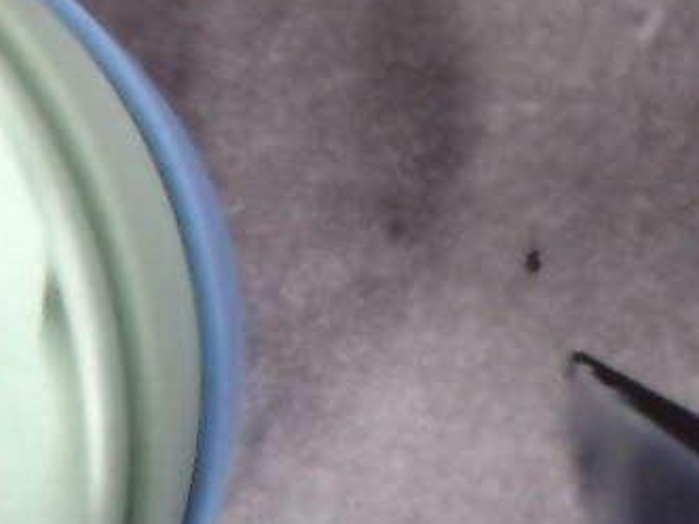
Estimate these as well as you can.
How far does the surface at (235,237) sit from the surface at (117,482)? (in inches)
3.3 inches
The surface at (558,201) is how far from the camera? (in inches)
6.4 inches
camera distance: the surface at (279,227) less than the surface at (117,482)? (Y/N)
N
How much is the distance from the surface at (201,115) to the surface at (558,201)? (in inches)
2.6 inches
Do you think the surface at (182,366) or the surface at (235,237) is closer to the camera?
The surface at (182,366)
